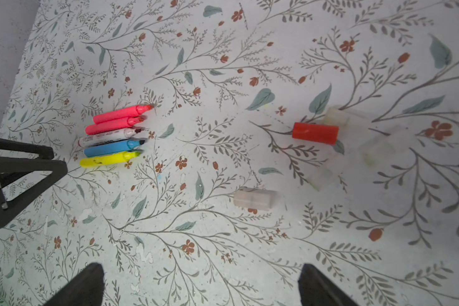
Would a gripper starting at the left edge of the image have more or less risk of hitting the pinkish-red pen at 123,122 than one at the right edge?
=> More
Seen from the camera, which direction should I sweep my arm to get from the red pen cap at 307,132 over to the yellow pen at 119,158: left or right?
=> Left
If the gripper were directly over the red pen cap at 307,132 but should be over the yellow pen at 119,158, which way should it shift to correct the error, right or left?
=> Left
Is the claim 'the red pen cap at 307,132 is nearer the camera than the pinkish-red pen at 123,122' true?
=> Yes
